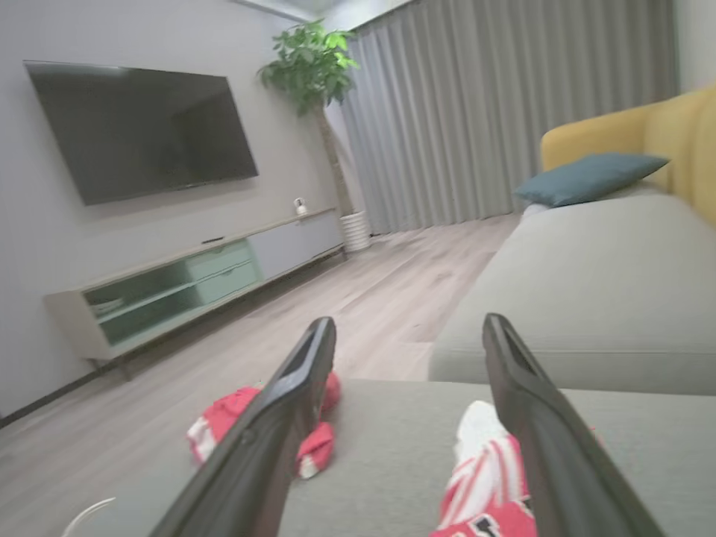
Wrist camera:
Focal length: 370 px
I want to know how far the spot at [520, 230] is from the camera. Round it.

About 122 cm.

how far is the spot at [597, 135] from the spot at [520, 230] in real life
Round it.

Somewhere around 161 cm.

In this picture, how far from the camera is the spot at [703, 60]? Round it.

Approximately 187 cm.

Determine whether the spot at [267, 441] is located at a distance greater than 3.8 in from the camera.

no

